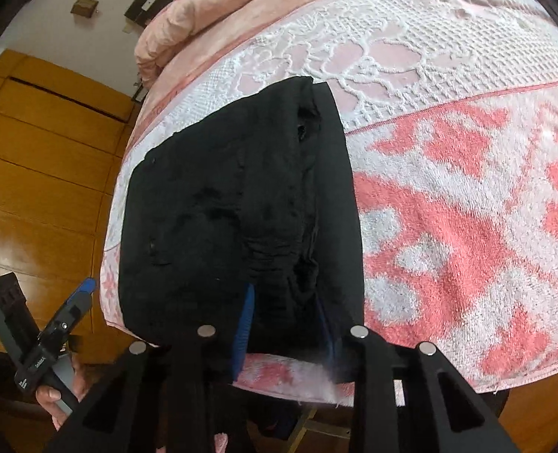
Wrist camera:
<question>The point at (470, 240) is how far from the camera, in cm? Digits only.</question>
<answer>11.1</answer>
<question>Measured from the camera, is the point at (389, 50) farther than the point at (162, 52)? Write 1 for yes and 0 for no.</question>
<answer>0</answer>
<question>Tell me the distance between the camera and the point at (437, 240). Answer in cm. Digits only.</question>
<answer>12.5</answer>
